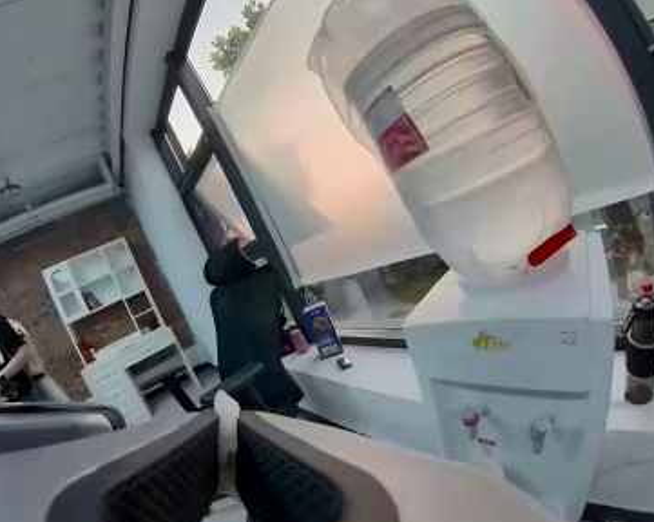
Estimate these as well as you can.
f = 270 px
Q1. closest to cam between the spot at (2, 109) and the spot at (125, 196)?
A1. It's the spot at (2, 109).

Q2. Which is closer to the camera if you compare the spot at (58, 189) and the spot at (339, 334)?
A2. Should be the spot at (339, 334).

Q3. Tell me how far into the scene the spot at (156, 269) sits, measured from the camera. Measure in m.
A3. About 2.64 meters.

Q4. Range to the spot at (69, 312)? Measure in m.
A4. Close to 1.89 meters.

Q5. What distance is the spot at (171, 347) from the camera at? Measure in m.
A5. It's about 2.35 meters away.

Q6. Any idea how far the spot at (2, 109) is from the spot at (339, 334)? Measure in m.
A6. Approximately 2.73 meters.

